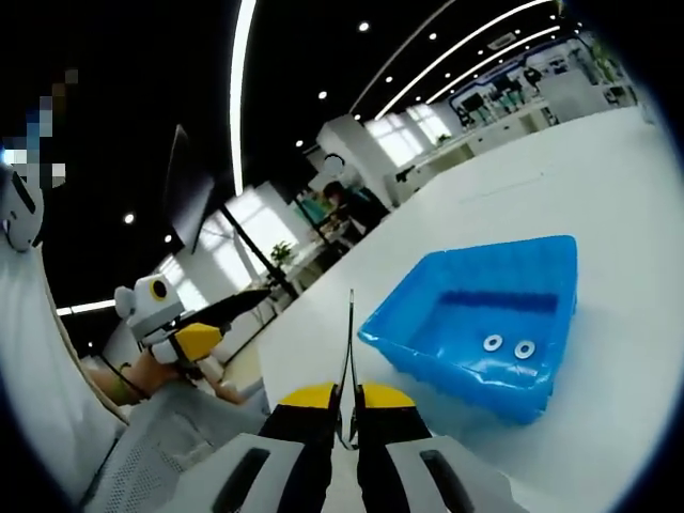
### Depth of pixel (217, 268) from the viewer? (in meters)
3.75 m.

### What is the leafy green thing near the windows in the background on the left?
It is a plant.

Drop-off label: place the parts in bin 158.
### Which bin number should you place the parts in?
Bin 158

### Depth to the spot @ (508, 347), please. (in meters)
0.13 m.

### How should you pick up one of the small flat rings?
Grip it gently by its outer edges with your fingertips, taking just one at a time.

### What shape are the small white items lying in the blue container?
Round, ring-shaped

